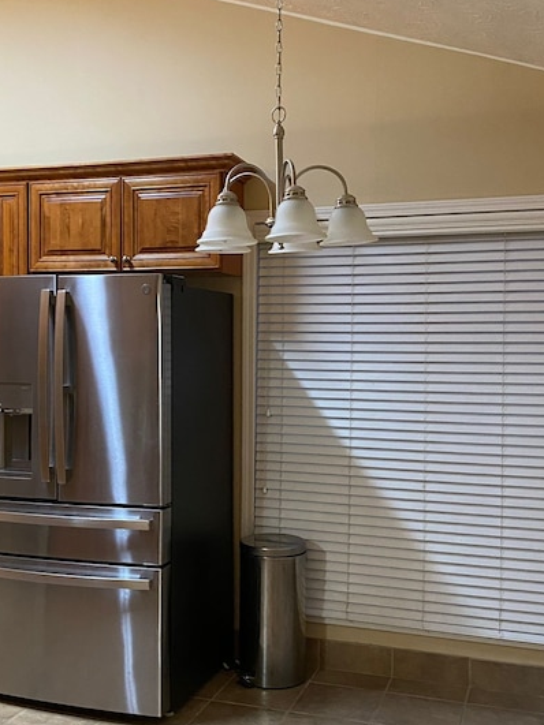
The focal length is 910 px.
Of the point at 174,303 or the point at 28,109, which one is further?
the point at 28,109

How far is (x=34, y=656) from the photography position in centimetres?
374

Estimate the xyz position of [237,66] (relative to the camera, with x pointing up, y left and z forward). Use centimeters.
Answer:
(139, 16, 423)

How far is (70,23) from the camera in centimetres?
447

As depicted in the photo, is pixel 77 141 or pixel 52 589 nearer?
pixel 52 589

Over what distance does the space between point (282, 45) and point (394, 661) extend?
2855 mm

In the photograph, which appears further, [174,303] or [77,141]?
[77,141]

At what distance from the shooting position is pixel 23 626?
3765 millimetres

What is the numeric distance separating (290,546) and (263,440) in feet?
1.74

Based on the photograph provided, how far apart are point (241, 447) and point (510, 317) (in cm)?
137

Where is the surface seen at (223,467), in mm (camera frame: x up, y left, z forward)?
(-487, 226, 4202)

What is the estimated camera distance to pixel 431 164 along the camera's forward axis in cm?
399

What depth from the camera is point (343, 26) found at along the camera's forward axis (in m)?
4.08

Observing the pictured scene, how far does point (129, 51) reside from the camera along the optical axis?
4370 millimetres

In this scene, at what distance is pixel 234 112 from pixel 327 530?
199 cm

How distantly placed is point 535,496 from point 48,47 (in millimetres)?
3167

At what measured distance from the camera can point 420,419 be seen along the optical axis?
4.08 meters

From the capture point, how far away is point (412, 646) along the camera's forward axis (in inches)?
162

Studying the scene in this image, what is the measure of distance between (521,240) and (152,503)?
6.28 feet

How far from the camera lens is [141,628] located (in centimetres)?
359

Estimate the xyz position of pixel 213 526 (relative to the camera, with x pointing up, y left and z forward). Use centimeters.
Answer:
(-74, 26, 407)
